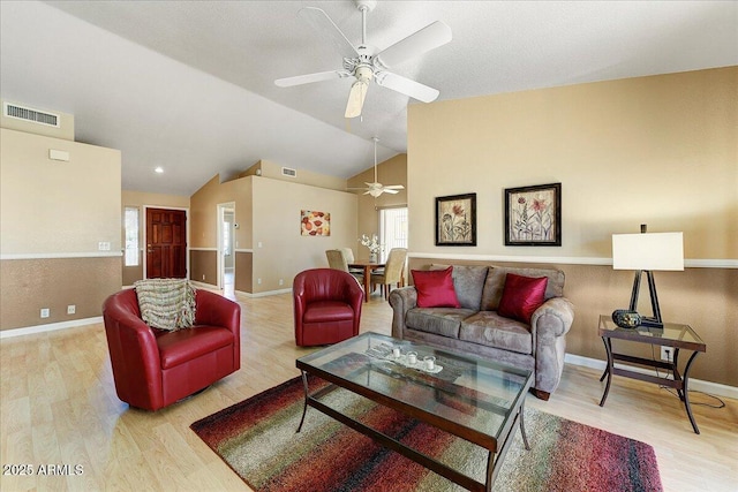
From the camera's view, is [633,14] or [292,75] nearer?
[633,14]

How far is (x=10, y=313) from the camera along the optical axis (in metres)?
3.66

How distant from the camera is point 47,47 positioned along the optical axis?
125 inches

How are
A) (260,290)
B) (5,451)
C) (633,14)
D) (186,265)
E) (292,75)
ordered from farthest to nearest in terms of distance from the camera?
(186,265) > (260,290) > (292,75) > (633,14) > (5,451)

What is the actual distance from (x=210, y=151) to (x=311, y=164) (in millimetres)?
2163

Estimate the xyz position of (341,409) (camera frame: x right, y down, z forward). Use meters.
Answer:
(-0.19, 1.16, 2.13)

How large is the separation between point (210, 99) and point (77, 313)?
354cm

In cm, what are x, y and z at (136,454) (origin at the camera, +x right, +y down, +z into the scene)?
(-131, 117, 169)

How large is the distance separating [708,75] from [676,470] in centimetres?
292

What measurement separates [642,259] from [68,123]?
6.68 metres

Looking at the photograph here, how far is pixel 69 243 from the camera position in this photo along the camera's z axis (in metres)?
4.06

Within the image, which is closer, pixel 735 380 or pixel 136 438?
pixel 136 438

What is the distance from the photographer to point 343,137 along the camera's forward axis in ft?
20.8

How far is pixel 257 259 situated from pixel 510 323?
5.14m

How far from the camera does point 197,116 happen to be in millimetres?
4746

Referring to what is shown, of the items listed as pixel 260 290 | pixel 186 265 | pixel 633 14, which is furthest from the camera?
pixel 186 265

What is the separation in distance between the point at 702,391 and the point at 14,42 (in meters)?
7.11

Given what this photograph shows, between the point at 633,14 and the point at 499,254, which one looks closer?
the point at 633,14

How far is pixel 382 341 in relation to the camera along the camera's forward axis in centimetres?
238

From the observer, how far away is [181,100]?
4.34 meters

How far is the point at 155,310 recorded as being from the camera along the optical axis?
2.44 meters

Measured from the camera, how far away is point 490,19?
233 cm

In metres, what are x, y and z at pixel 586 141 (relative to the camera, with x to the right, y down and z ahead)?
(2.10, -1.01, 2.89)
